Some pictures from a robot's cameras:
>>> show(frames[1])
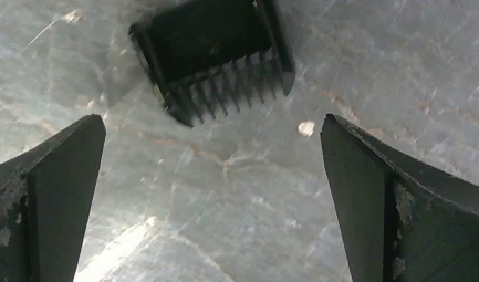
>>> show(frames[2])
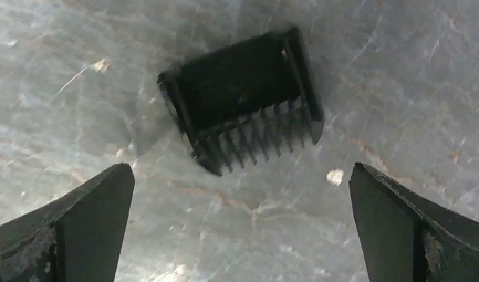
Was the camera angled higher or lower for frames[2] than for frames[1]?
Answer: higher
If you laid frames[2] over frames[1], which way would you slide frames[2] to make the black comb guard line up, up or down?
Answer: up
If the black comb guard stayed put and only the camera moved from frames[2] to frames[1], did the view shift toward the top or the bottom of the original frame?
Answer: the bottom
